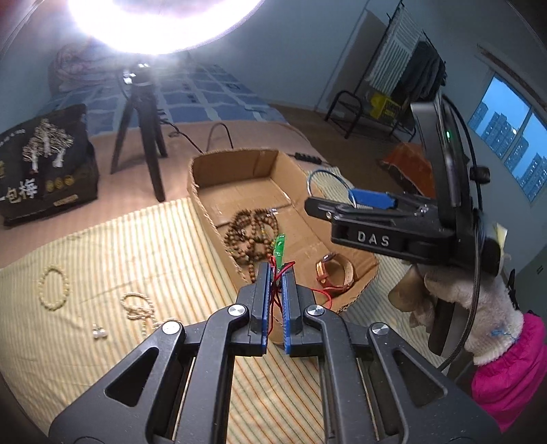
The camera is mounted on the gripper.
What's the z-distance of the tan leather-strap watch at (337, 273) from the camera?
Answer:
About 28.8 centimetres.
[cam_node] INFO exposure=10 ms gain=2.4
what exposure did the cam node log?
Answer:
It logged an exposure of 10 ms.
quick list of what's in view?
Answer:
wooden box, beads, bracelets, striped cloth, tripod, lamp, black bag, gripper, gloved hand, window
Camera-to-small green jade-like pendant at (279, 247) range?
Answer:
About 13.0 centimetres.
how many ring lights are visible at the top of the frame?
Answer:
just one
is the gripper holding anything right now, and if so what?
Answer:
It's got a small green piece with red cord between its fingertips.
